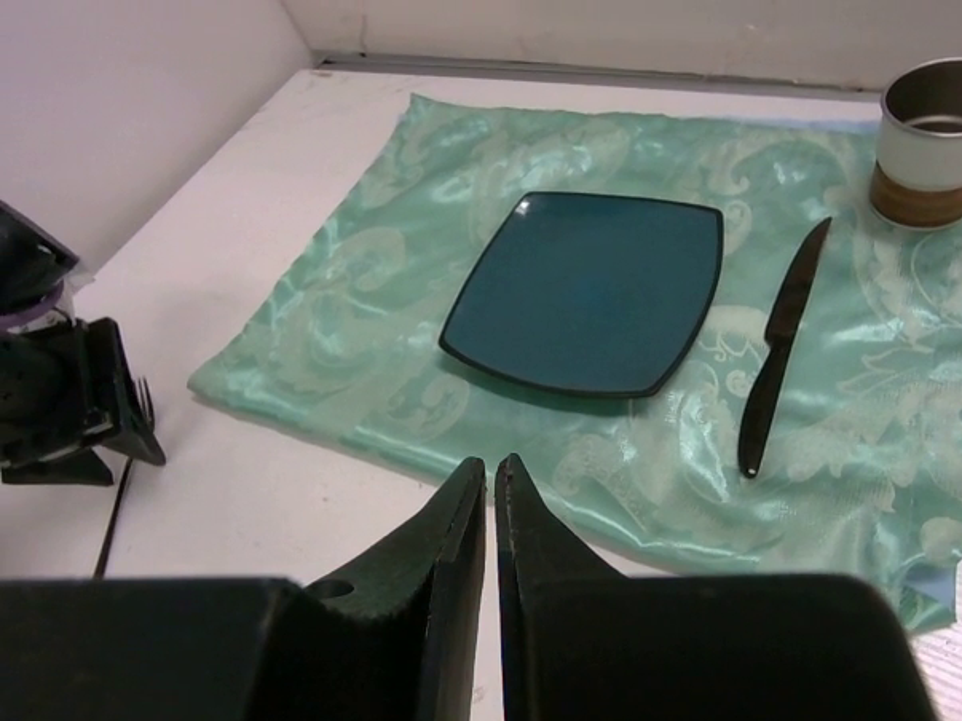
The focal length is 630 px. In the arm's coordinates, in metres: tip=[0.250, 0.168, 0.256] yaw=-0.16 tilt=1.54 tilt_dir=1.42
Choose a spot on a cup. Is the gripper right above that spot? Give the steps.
Cup: at (951, 110)
Where the gripper would land: (629, 687)
Error right in the picture ≈ 0.257 m
Error up in the picture ≈ 0.314 m
Picture right, in the arm's axes = (cos(yaw), sin(yaw)) = (cos(-0.16), sin(-0.16)) = (0.987, -0.159)
Picture up, in the arm's axes = (-sin(yaw), cos(yaw)) = (0.159, 0.987)
Move = error right · picture right + error up · picture up = 0.257 · (0.987, -0.159) + 0.314 · (0.159, 0.987) = (0.304, 0.269) m
Target = tip + move = (0.250, 0.168) + (0.304, 0.269) = (0.554, 0.437) m
Length of the move = √(0.304² + 0.269²) = 0.406 m
Lined up (within 0.02 m)? 0.406 ≥ 0.02, so no
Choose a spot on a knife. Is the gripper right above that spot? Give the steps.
Knife: at (782, 327)
Where the gripper would land: (629, 687)
Error right in the picture ≈ 0.127 m
Error up in the picture ≈ 0.208 m
Picture right, in the arm's axes = (cos(yaw), sin(yaw)) = (cos(-0.16), sin(-0.16)) = (0.987, -0.159)
Picture up, in the arm's axes = (-sin(yaw), cos(yaw)) = (0.159, 0.987)
Move = error right · picture right + error up · picture up = 0.127 · (0.987, -0.159) + 0.208 · (0.159, 0.987) = (0.158, 0.185) m
Target = tip + move = (0.250, 0.168) + (0.158, 0.185) = (0.408, 0.353) m
Length of the move = √(0.158² + 0.185²) = 0.243 m
Lined up (within 0.02 m)? 0.243 ≥ 0.02, so no
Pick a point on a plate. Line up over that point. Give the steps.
Plate: at (586, 299)
Where the gripper would land: (629, 687)
Error right in the picture ≈ 0.003 m
Error up in the picture ≈ 0.253 m
Picture right, in the arm's axes = (cos(yaw), sin(yaw)) = (cos(-0.16), sin(-0.16)) = (0.987, -0.159)
Picture up, in the arm's axes = (-sin(yaw), cos(yaw)) = (0.159, 0.987)
Move = error right · picture right + error up · picture up = 0.003 · (0.987, -0.159) + 0.253 · (0.159, 0.987) = (0.043, 0.249) m
Target = tip + move = (0.250, 0.168) + (0.043, 0.249) = (0.293, 0.417) m
Length of the move = √(0.043² + 0.249²) = 0.253 m
Lined up already (within 0.02 m)? 0.253 ≥ 0.02, so no
